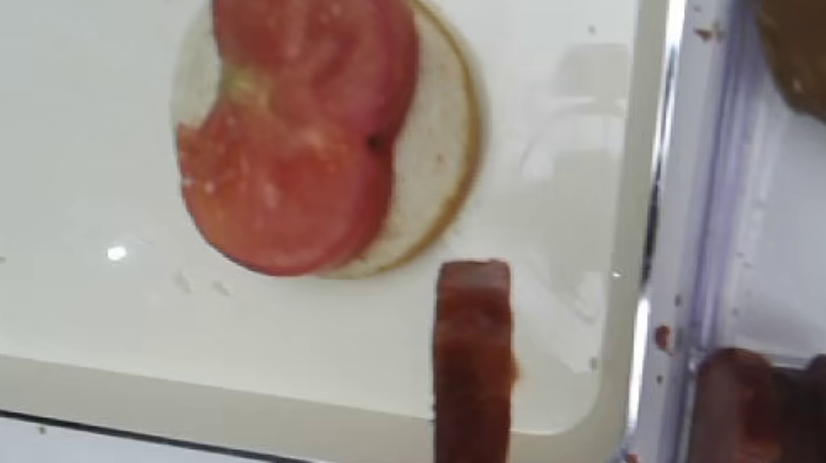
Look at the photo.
How long is the tomato slice at <290, 199>, as best you can tell?
A) 3 centimetres
B) 6 centimetres
C) 1 centimetre
D) 2 centimetres
B
the tomato slice at <290, 199>, width
A) 4 centimetres
B) 2 centimetres
A
Which of the tray at <85, 308> and the tomato slice at <290, 199> is at the front, depth-wise?
A) the tray
B) the tomato slice
B
Taking depth into account, what's the distance between the tray at <85, 308> and the tomato slice at <290, 199>?
A) 10 centimetres
B) 87 centimetres
C) 20 centimetres
D) 42 centimetres
A
